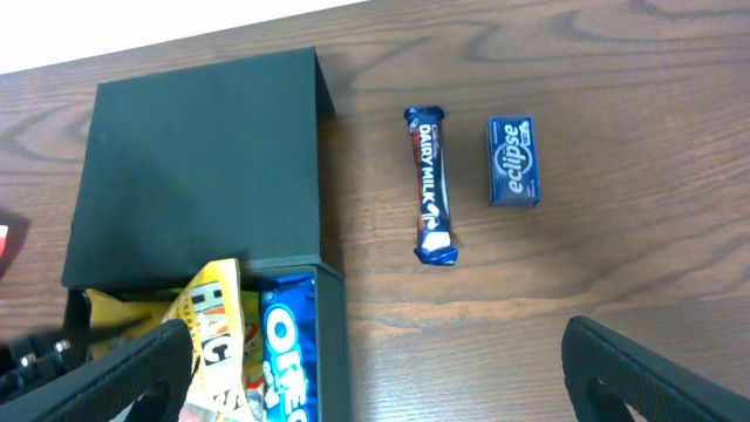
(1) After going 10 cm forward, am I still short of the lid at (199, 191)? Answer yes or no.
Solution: yes
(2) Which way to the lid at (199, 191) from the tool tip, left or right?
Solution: Looks like left.
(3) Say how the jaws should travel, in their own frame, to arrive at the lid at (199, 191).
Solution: You'd move 13.2 cm left, 3.7 cm down and 19.5 cm forward.
